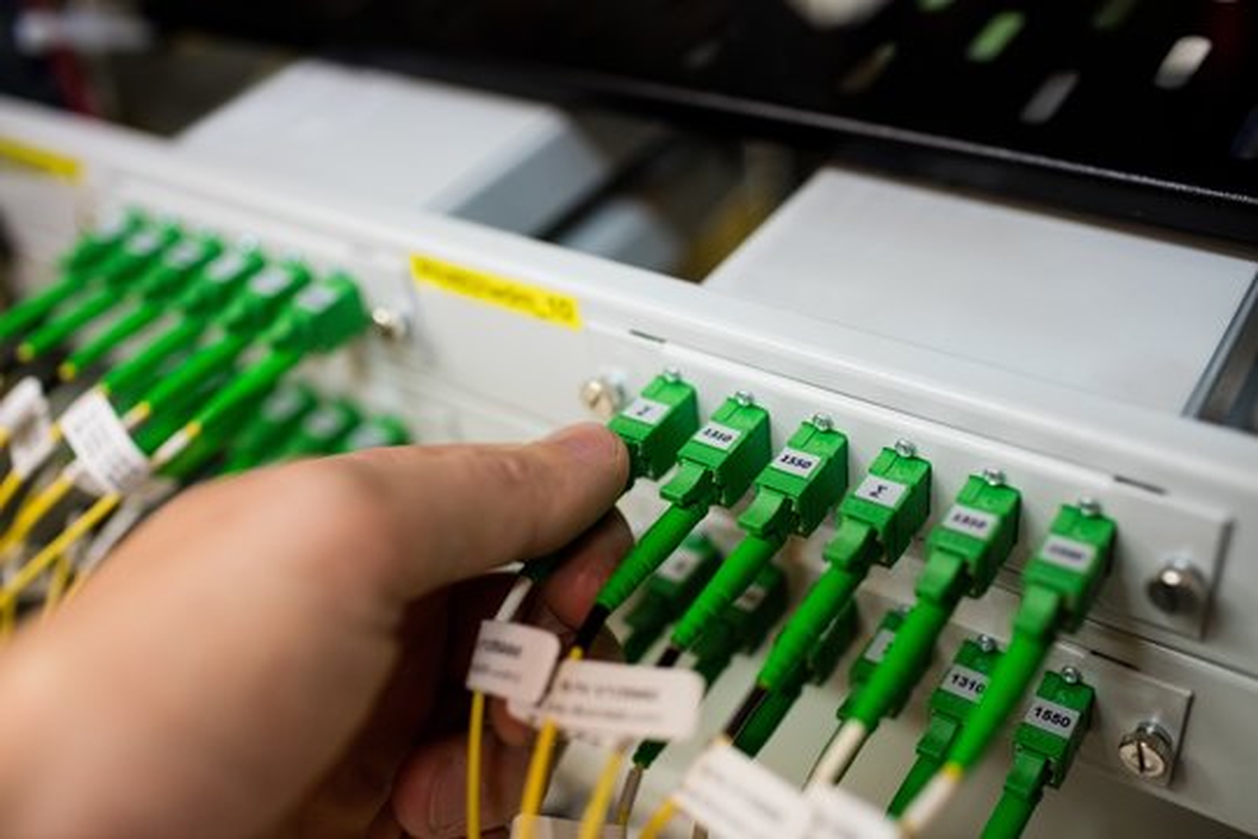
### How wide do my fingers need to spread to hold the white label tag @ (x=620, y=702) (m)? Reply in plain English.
From the image, the width of the white label tag @ (x=620, y=702) is estimated at 0.012 m.

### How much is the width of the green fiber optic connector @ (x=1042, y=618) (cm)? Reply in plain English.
The green fiber optic connector @ (x=1042, y=618) is approximately 0.9 cm in width.

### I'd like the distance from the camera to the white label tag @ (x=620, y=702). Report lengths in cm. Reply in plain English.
The range from the camera to the white label tag @ (x=620, y=702) is 29.1 cm.

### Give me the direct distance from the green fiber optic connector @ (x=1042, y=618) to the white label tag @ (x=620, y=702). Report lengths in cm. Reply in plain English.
The segment joining the green fiber optic connector @ (x=1042, y=618) and the white label tag @ (x=620, y=702) has a length of 6.7 cm.

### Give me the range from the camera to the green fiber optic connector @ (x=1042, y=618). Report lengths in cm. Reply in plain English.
Measured from the camera, the green fiber optic connector @ (x=1042, y=618) is 28.4 cm away.

